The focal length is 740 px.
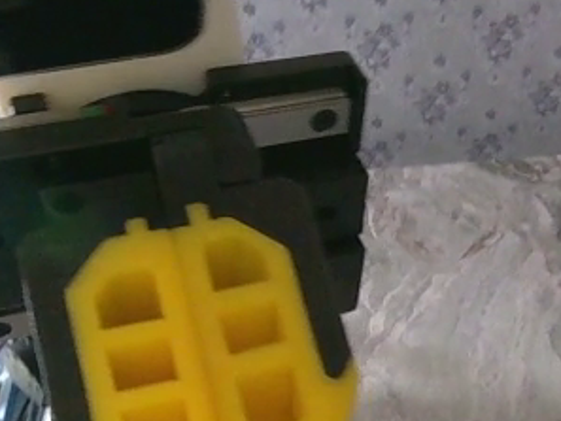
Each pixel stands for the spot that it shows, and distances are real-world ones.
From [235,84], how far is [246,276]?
0.151 ft

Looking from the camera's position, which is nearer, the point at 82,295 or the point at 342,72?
the point at 82,295

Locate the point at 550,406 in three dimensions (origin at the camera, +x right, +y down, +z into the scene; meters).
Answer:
(0.191, 0.138, 0.502)

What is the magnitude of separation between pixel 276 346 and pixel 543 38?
0.653 meters

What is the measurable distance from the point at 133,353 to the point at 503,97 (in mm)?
681

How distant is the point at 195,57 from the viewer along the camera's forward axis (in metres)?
0.157

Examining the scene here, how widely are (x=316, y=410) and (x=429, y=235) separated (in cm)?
53.8

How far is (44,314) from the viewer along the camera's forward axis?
4.75 inches

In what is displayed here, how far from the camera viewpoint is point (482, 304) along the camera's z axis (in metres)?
0.577

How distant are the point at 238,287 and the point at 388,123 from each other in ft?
2.112

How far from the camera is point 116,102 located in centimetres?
15.8

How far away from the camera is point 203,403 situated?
0.117 metres

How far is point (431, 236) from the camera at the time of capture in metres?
0.640

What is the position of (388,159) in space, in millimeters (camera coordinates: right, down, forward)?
(113, -52, 782)

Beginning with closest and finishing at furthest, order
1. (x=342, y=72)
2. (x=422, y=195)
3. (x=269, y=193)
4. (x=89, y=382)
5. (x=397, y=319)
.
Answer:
(x=89, y=382) < (x=269, y=193) < (x=342, y=72) < (x=397, y=319) < (x=422, y=195)

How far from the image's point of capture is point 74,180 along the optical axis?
0.143 metres

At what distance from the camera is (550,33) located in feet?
2.289

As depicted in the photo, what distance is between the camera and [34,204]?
14.5 centimetres

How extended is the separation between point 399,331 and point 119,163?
449 millimetres

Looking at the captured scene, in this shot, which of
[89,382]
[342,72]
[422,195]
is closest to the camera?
[89,382]

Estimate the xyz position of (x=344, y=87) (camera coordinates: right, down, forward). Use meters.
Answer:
(0.014, -0.026, 0.165)

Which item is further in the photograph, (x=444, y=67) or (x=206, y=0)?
(x=444, y=67)

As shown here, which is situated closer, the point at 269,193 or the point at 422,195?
the point at 269,193
